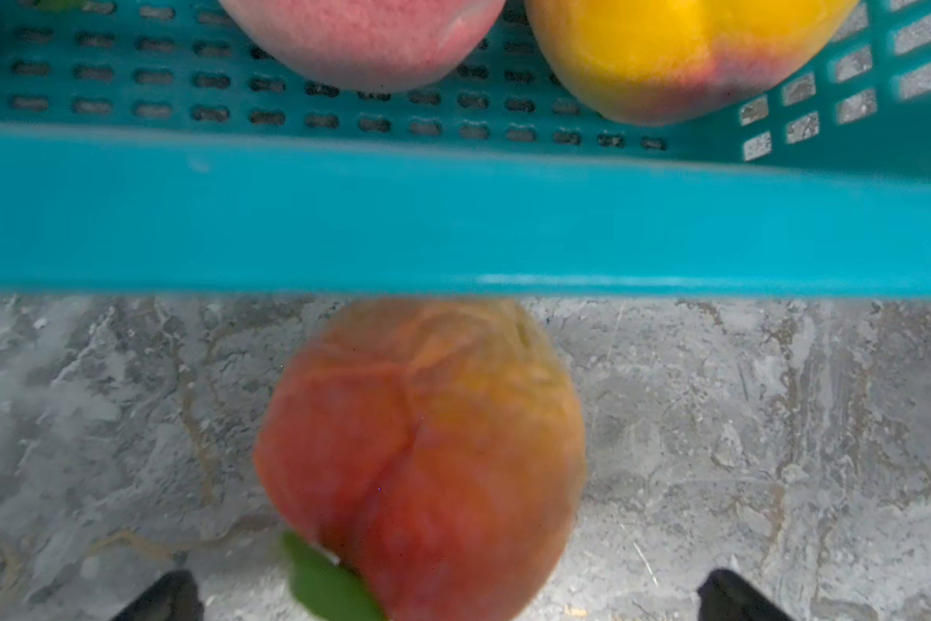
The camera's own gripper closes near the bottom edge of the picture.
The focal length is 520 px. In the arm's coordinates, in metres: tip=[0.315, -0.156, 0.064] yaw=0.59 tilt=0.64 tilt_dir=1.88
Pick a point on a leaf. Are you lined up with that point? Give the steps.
Leaf: at (327, 587)
Going straight down, the gripper lands at: (453, 603)
Gap right in the picture ≈ -0.023 m
Gap up in the picture ≈ 0.006 m
Picture right, in the arm's axes = (cos(yaw), sin(yaw)) = (cos(0.59), sin(0.59)) = (0.831, 0.556)
Picture up, in the arm's axes = (-sin(yaw), cos(yaw)) = (-0.556, 0.831)
Move = gap right × picture right + gap up × picture up = -0.023 × (0.831, 0.556) + 0.006 × (-0.556, 0.831) = (-0.022, -0.008) m
Goal = tip + move = (0.315, -0.156) + (-0.022, -0.008) = (0.293, -0.164) m
Distance to move = √((-0.022)² + (-0.008)²) = 0.023 m
Lined up (within 0.02 m)? 0.023 ≥ 0.02, so no
